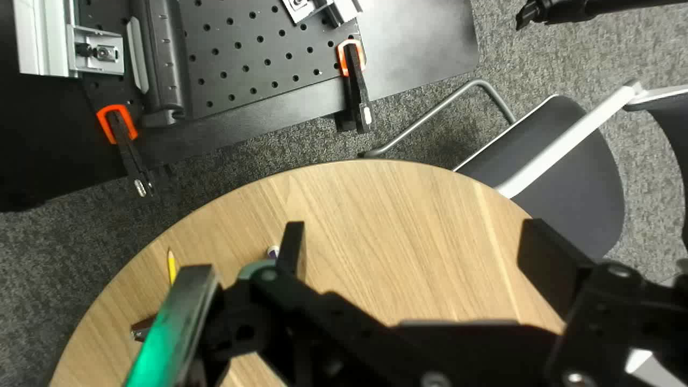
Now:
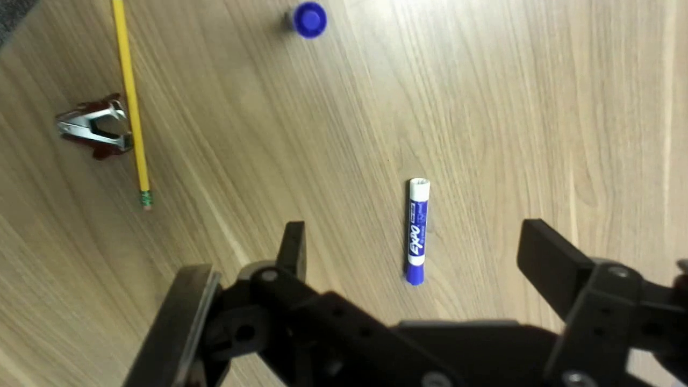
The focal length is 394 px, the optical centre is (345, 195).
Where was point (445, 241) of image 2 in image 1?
hidden
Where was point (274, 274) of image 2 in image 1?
on the gripper
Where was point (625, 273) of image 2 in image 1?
on the gripper
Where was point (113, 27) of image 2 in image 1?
[169, 277]
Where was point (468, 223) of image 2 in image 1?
hidden
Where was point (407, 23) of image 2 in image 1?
[338, 248]
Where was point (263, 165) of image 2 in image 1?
hidden
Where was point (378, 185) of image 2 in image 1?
hidden
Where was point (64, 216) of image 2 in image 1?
out of view
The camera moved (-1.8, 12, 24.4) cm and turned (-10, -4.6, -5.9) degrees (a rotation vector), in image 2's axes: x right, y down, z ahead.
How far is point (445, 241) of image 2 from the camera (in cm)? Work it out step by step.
Same point in image 1: hidden, so can't triangulate
Depth ≈ 41.8 cm
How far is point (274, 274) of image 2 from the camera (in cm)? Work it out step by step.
Same point in image 1: it moves with the camera, so can't triangulate
Depth ≈ 11.5 cm
